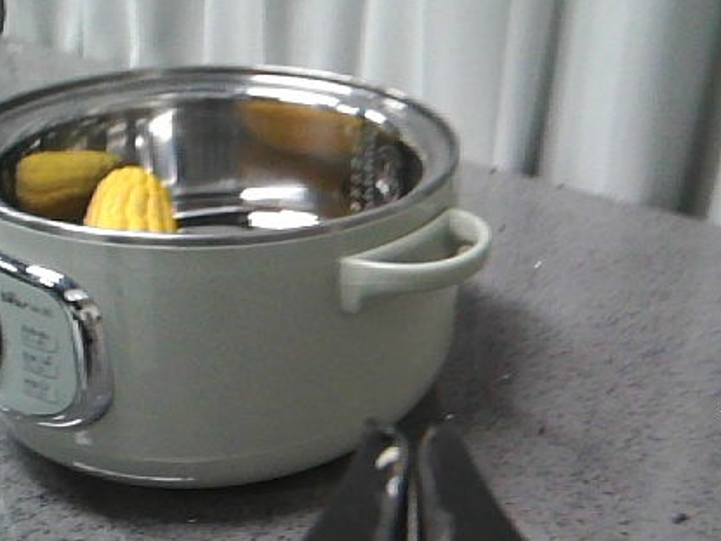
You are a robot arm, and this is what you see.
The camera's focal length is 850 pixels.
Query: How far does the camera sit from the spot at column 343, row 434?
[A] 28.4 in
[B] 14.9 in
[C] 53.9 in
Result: B
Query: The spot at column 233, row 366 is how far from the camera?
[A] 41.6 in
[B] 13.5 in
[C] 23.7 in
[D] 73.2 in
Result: B
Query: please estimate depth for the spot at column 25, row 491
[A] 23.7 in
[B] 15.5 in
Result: B
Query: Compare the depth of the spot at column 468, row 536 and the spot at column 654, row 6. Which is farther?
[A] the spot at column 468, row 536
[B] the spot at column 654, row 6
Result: B
